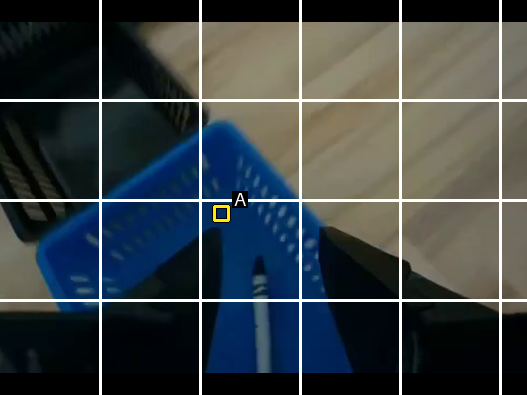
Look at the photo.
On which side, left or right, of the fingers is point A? Left
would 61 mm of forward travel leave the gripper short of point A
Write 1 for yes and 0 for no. 1
